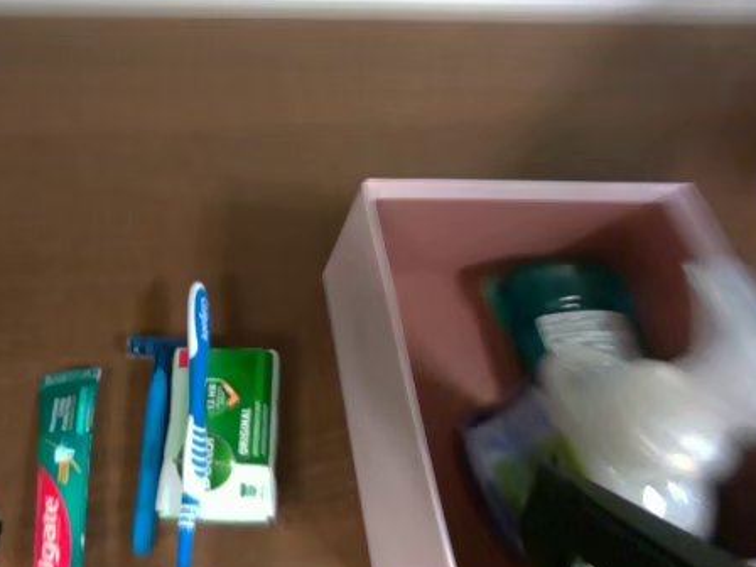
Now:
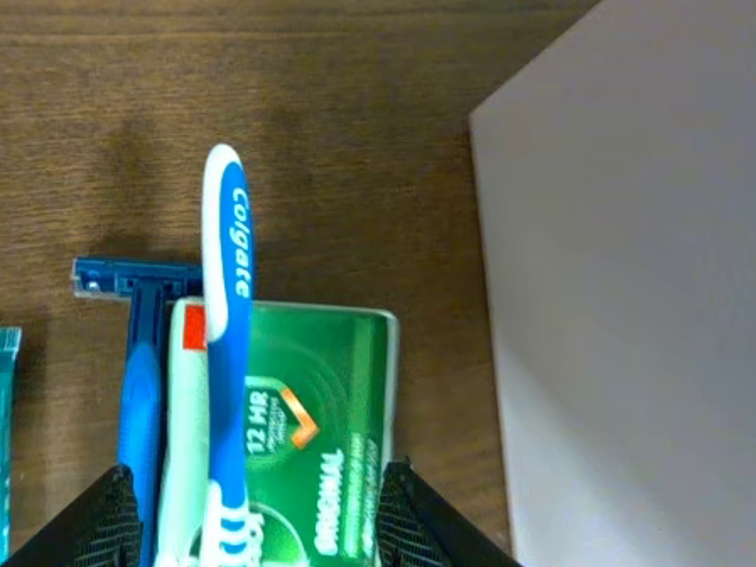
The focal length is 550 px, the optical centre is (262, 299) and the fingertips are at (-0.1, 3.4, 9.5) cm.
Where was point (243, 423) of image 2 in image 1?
[204, 397]
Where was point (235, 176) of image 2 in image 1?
[202, 293]
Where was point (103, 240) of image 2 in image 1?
[141, 331]
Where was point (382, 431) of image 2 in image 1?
[270, 400]
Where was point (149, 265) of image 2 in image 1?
[163, 339]
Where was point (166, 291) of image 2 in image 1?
[171, 348]
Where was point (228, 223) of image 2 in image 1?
[198, 311]
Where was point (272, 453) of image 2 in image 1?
[218, 409]
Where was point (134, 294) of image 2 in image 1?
[156, 351]
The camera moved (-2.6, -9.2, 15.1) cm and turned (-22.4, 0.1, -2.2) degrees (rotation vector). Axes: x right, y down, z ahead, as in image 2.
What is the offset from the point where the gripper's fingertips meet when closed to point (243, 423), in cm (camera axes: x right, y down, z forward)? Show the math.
Same point in image 1: (204, 397)
Lens distortion: small
Without the rotation = (204, 397) rotated by (22.4, -0.1, 2.2) degrees = (203, 177)
Parallax in y = 177 − 423 = -246 px
Pixels from centre = 177 − 299 = -122 px
Depth = (focal length × move down − pixels from centre × move ahead) / parallax = (550 × (-9.2) − (-122) × 15.1) / (-246) = (-5060 − (-1842.2)) / (-246) = -3217.8 / (-246) = 13.1 cm
Right of the camera = (x − centre x) × depth / focal length = (243 − 262) × 13.1 / 550 = -0.5 cm
Down from the camera = (y − centre y) × depth / focal length = (423 − 299) × 13.1 / 550 = 3.0 cm
Offset = (right, down, depth) − fingertips = (-0.5, 3.0, 13.1) − (-0.1, 3.4, 9.5) = (-0.4, -0.4, 3.6) cm
If I closed now, would that point be between the fingertips? no
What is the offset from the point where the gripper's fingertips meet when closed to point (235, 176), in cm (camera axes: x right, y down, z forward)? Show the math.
Same point in image 1: (202, 293)
Lens distortion: small
Without the rotation = (202, 293) rotated by (22.4, -0.1, 2.2) degrees = (200, 63)
Parallax in y = 63 − 176 = -113 px
Pixels from centre = 63 − 299 = -236 px
Depth = (focal length × move down − pixels from centre × move ahead) / parallax = (550 × (-9.2) − (-236) × 15.1) / (-113) = (-5060 − (-3563.6)) / (-113) = -1496.4 / (-113) = 13.2 cm
Right of the camera = (x − centre x) × depth / focal length = (235 − 262) × 13.2 / 550 = -0.6 cm
Down from the camera = (y − centre y) × depth / focal length = (176 − 299) × 13.2 / 550 = -3.0 cm
Offset = (right, down, depth) − fingertips = (-0.6, -3.0, 13.2) − (-0.1, 3.4, 9.5) = (-0.5, -6.4, 3.7) cm
If I closed now, would that point be between the fingertips? no
